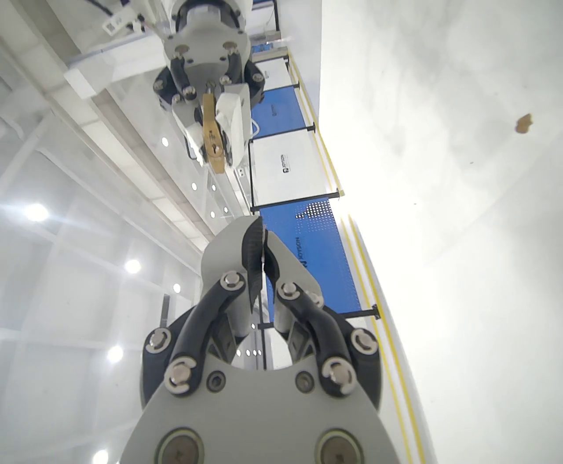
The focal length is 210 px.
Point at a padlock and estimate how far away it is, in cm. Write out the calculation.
Location: (212, 143)
Edge pixels: (205, 93), (218, 173)
Size in the image = √((218 - 205)² + (173 - 93)²) = 81 px
True size ≈ 5.3 cm
Depth = focal length × true size / size in the image = 210 × 5.3 / 81 = 13.7 cm
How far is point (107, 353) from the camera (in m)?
2.898
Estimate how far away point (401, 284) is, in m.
0.334
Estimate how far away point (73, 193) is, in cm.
285.7
